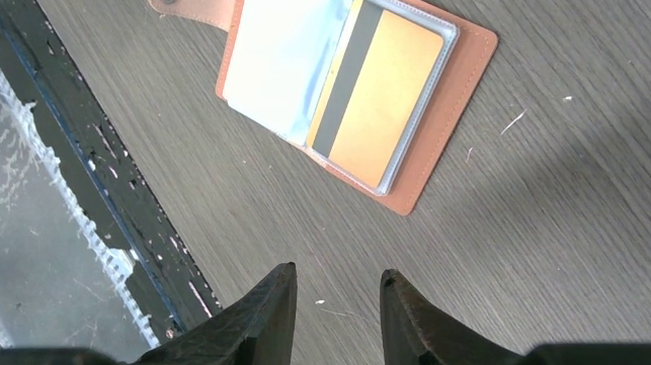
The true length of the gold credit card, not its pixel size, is 8.4 centimeters.
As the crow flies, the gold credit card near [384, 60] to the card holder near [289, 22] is 6.6 centimeters.
